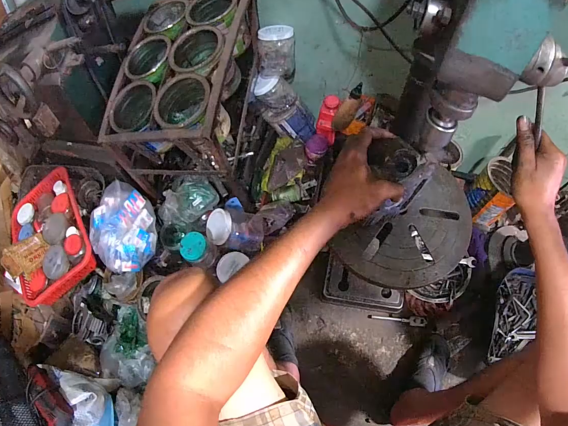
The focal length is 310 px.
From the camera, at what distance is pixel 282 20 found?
735mm

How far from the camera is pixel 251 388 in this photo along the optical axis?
409 mm

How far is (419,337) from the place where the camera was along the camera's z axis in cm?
77.7

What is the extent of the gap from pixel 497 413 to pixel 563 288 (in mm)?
244

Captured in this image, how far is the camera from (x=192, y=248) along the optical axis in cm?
71.3

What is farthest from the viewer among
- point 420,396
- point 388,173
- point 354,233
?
point 420,396

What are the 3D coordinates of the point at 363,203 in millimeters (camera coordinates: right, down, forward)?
(100, -12, 383)

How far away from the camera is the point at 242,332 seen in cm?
28.7

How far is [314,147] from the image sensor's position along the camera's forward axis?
91.2cm

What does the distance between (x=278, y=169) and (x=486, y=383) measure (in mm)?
742

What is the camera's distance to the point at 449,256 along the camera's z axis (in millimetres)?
476

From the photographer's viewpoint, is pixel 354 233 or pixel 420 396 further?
pixel 420 396

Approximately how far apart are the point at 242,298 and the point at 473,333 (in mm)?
793

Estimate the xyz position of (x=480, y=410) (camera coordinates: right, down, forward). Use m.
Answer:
(0.307, 0.323, 0.355)

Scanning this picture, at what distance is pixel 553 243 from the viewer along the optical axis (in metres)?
0.270

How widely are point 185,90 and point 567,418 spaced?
89.6cm

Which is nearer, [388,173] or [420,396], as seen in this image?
[388,173]

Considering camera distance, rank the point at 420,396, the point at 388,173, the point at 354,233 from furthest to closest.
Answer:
the point at 420,396 > the point at 354,233 > the point at 388,173

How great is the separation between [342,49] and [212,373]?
805 millimetres

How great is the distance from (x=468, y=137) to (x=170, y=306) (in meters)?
0.957

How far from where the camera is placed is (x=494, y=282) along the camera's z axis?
78.4cm

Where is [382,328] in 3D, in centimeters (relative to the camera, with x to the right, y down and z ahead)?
(26.8, 32.2, 79.6)
